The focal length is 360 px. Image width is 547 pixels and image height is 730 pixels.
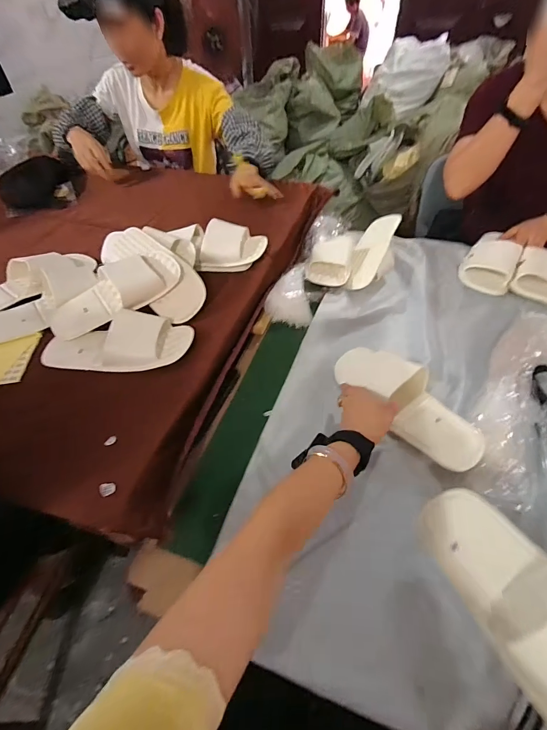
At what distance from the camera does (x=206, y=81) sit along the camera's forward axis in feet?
3.42

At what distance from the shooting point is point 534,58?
0.73 meters

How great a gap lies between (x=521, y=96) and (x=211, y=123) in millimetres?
825

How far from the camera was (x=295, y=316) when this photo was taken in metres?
0.75

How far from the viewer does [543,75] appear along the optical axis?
0.74 meters

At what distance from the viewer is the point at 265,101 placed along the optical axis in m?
2.02

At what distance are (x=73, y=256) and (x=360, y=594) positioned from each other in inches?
29.66

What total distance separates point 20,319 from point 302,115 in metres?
2.35

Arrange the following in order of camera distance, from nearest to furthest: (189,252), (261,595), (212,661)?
(212,661), (261,595), (189,252)

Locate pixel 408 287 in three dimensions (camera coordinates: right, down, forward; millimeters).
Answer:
(312, -180, 825)

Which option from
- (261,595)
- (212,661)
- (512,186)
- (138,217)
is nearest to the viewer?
(212,661)

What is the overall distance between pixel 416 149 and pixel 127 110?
1.37 meters

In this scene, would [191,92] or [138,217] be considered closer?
[138,217]

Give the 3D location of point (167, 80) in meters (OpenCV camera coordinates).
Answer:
(-0.308, -0.824, 1.036)

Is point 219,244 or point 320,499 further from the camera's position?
point 219,244

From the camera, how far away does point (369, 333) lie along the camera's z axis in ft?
2.39

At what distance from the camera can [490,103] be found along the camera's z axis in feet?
2.72

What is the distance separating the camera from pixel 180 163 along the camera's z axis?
1.20 meters

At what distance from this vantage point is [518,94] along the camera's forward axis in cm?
77.2

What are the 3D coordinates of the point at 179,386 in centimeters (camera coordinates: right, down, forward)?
(-14.0, 3.3, 53.5)

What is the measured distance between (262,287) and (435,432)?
429mm

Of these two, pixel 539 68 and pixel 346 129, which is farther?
pixel 346 129

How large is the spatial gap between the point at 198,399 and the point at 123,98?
3.604 ft
